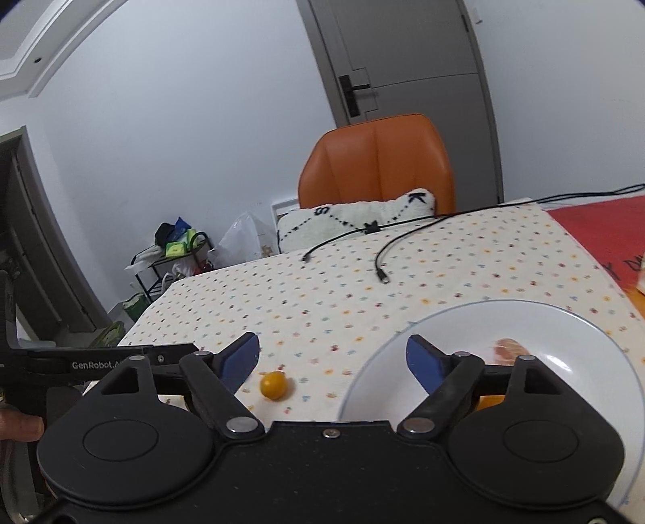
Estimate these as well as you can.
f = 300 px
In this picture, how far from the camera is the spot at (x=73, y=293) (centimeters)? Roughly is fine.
Around 202 cm.
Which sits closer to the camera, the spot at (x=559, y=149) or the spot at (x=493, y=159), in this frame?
The spot at (x=559, y=149).
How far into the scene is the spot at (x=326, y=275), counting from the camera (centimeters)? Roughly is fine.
Around 42 cm.
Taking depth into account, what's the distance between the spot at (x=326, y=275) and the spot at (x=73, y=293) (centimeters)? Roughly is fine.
Around 289 cm.
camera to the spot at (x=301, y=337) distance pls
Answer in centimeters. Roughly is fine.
Around 32 cm.
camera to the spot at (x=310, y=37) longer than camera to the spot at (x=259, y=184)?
No.
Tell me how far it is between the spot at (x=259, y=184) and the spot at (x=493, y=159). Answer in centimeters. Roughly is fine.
Around 139 cm.
